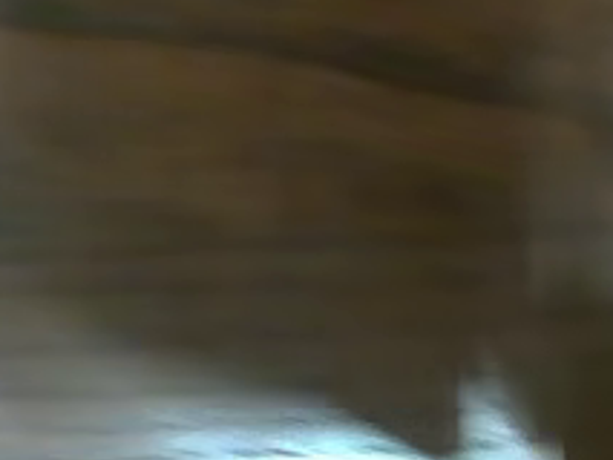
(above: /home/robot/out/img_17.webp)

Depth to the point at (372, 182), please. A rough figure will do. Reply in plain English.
I'd say 10 cm.
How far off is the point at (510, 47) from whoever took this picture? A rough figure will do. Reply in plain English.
9 cm or so.
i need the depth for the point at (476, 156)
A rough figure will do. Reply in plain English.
Estimated at 10 cm.
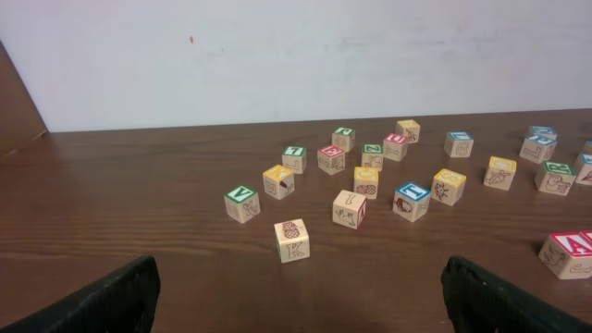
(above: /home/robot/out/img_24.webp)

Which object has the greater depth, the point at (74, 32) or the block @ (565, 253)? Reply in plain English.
It's the point at (74, 32).
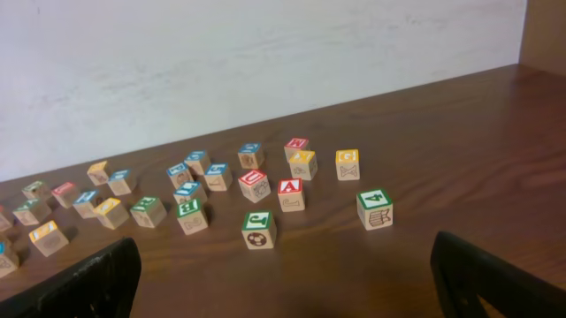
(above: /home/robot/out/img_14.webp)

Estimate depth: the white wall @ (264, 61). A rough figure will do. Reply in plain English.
The depth is 57 cm.
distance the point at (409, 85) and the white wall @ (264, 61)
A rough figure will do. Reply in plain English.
About 32 cm, straight-line.
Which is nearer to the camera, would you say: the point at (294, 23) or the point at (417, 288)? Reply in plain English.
The closer one is the point at (417, 288).
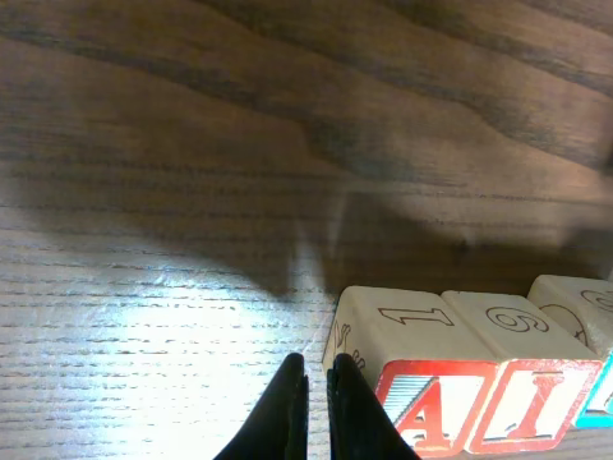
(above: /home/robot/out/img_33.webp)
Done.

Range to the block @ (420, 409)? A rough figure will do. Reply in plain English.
Somewhere near 9 cm.
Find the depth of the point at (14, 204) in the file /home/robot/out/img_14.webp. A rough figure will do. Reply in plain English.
That's 53 cm.
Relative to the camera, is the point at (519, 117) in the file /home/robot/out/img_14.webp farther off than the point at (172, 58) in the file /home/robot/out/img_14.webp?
no
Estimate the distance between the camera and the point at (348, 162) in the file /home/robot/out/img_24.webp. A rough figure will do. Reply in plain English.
Looks like 47 cm.
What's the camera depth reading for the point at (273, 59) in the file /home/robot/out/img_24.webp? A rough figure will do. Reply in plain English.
56 cm.
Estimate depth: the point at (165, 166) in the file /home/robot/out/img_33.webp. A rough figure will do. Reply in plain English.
I'd say 9 cm.
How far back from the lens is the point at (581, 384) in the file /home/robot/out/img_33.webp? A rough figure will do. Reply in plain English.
10 cm from the camera.
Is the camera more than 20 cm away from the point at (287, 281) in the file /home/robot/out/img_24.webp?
yes
